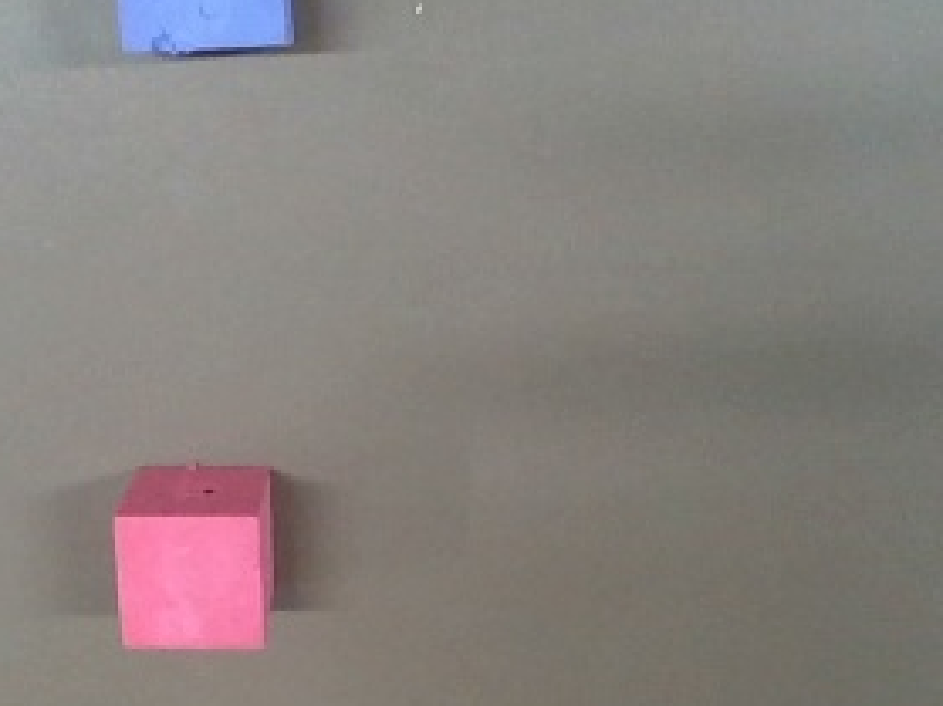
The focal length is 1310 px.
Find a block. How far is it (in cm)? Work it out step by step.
Position in the image: (194, 525)
Edges: (194, 467), (194, 646)
Span in pixels = 646 - 467 = 179 px
Physical span: about 7.7 cm
Distance = focal length * physical span / span in pixels = 1310 * 7.7 / 179 = 56.4 cm
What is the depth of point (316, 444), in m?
0.58
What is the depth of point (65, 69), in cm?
54.2
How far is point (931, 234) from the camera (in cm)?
54.2
